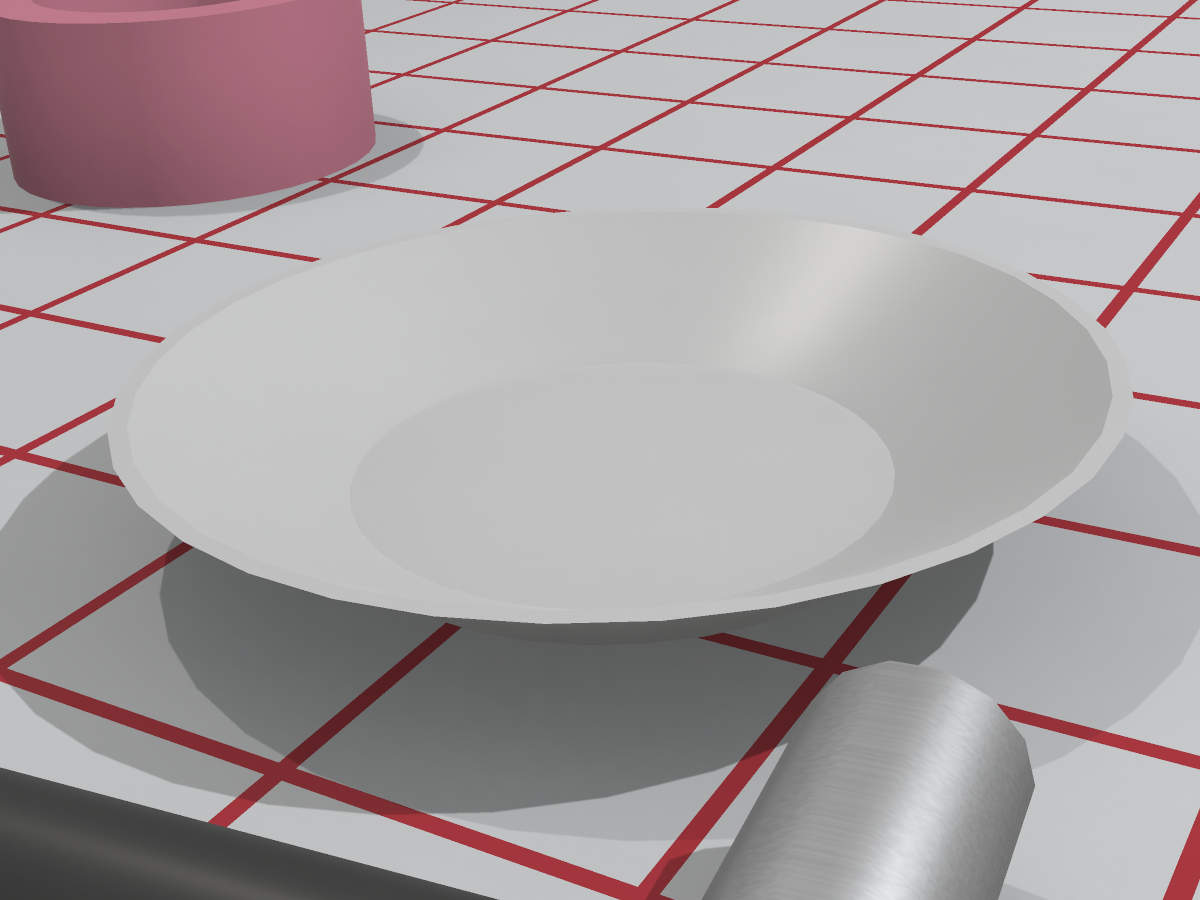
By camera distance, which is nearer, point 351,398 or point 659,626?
point 659,626

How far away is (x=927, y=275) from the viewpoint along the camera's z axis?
12.37 inches

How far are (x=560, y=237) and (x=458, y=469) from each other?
0.074 m

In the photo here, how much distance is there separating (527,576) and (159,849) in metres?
0.095

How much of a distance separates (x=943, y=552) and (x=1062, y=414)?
0.056 m

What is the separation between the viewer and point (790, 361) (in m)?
0.316

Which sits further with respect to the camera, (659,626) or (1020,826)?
(659,626)

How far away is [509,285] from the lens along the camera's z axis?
1.098 ft

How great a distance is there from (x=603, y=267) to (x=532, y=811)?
0.153 metres

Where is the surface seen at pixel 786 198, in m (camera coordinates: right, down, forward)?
(0.047, -0.063, 0.425)

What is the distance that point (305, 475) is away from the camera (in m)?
0.280

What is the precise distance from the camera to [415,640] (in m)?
0.246

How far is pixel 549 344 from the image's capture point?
0.327m

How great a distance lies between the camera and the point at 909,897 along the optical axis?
15.6cm

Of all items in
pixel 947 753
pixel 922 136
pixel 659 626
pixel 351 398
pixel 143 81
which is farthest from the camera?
pixel 922 136

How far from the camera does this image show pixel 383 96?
54.0 cm

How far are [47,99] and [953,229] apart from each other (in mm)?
233

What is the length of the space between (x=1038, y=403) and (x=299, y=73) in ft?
0.817

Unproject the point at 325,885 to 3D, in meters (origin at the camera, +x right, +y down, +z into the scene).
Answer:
(-0.026, 0.041, 0.160)

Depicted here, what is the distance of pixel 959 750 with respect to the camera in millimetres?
176

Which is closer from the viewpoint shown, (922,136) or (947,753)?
(947,753)

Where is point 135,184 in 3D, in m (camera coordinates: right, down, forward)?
(-0.121, -0.069, 0.442)

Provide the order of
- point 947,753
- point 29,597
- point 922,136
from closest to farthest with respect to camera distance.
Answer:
point 947,753
point 29,597
point 922,136
